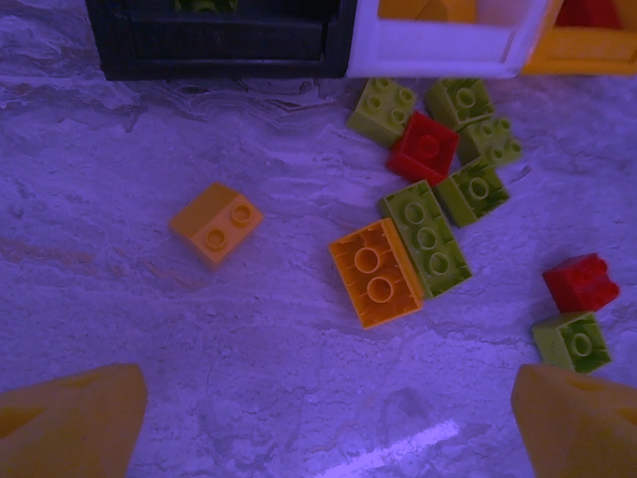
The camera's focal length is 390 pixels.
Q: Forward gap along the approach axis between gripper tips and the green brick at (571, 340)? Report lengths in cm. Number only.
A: 11.2
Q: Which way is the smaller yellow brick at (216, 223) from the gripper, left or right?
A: left
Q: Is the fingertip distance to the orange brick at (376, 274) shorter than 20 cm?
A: yes
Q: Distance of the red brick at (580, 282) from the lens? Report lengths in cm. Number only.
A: 23.9
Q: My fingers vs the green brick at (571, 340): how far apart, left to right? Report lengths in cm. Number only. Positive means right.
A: 14.3
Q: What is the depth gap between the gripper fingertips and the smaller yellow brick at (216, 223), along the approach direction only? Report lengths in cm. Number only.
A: 9.1
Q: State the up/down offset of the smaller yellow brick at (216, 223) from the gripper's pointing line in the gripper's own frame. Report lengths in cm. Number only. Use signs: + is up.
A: 0.3
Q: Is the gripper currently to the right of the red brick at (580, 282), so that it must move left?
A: no
